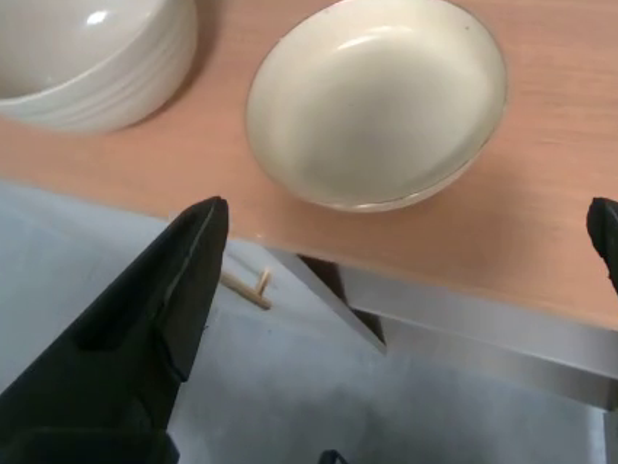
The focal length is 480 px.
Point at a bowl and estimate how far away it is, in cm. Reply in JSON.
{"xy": [380, 90], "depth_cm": 32.2}
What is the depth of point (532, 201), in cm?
26.3
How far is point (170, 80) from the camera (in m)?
0.317
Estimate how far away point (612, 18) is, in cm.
31.4
